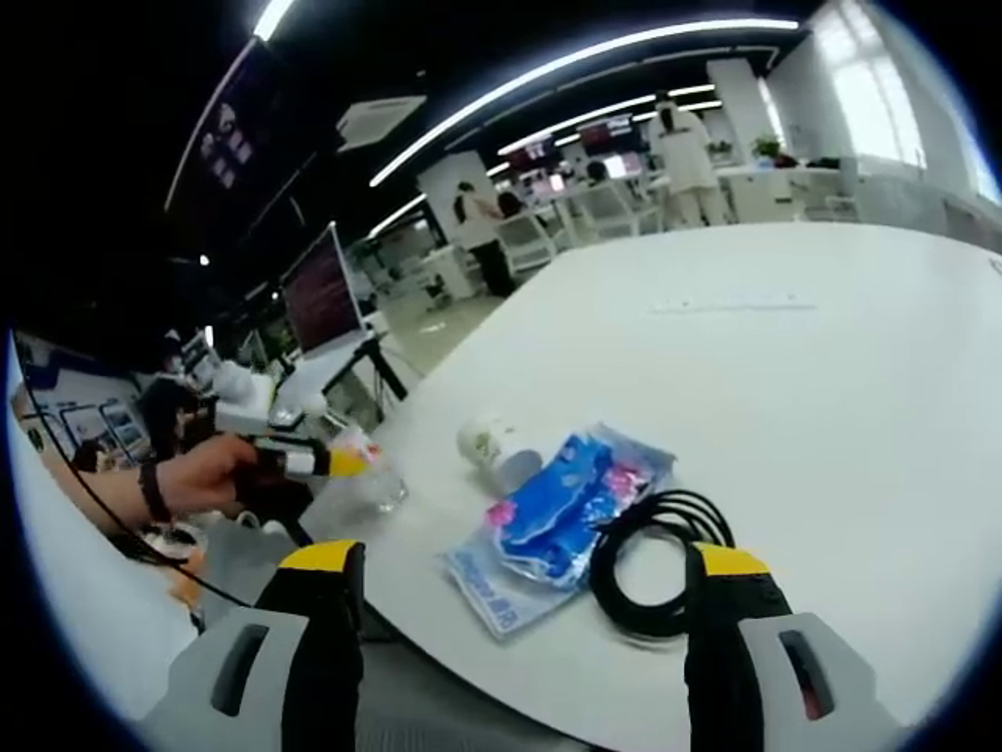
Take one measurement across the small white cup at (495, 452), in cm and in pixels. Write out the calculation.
Real size ≈ 5.5 cm
Opposite edges: (480, 468), (517, 432)
Size in pixels = √((517 − 480)² + (468 − 432)²) = 52 px
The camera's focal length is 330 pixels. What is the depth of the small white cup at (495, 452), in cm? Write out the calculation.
Depth = focal length × real size / size in pixels = 330 × 5.5 / 52 = 34.9 cm
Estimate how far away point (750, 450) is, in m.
0.253
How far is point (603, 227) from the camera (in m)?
2.528
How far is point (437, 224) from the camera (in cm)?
433.8
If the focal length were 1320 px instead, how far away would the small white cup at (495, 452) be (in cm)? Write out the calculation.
Depth = focal length × real size / size in pixels = 1320 × 5.5 / 52 = 139.6 cm
